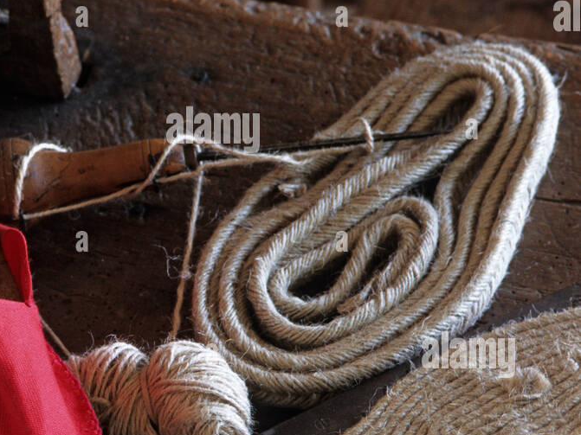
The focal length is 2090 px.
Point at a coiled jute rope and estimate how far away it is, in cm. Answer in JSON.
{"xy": [382, 226], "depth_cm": 113.0}
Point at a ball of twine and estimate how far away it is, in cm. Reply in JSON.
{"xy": [166, 401], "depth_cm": 100.5}
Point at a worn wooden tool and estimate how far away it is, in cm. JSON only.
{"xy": [98, 168], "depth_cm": 114.8}
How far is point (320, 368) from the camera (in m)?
1.061
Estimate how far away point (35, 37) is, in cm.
120.4
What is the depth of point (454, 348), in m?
1.065
